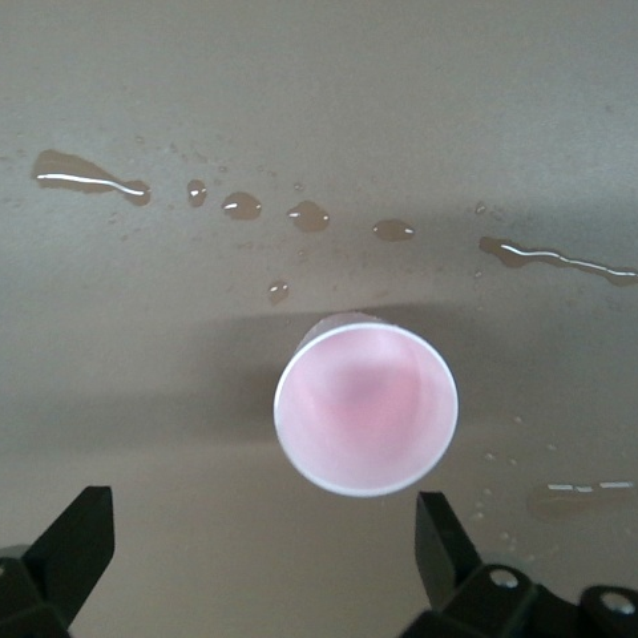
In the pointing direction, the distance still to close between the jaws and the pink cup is 12.8 centimetres.
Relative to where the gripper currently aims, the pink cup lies 4.9 centimetres to the right and 0.4 centimetres up.
